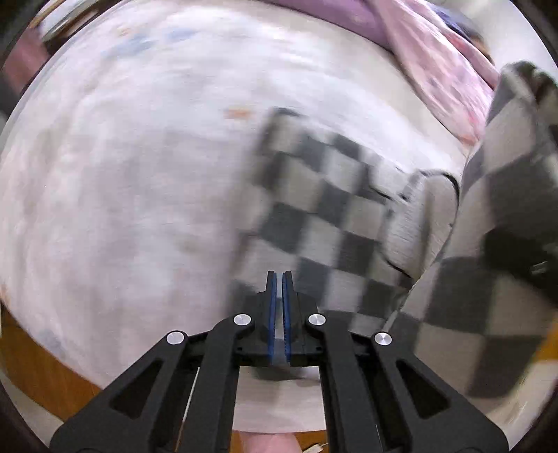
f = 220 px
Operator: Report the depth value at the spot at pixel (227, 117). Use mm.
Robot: 294mm
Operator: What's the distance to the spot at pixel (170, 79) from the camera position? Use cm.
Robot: 27.7cm
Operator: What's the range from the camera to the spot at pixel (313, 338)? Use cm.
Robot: 7.1cm
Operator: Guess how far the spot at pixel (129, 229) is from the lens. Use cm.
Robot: 24.1cm
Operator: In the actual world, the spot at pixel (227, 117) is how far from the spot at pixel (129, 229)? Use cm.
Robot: 21.8cm
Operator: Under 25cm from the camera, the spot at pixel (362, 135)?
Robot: No
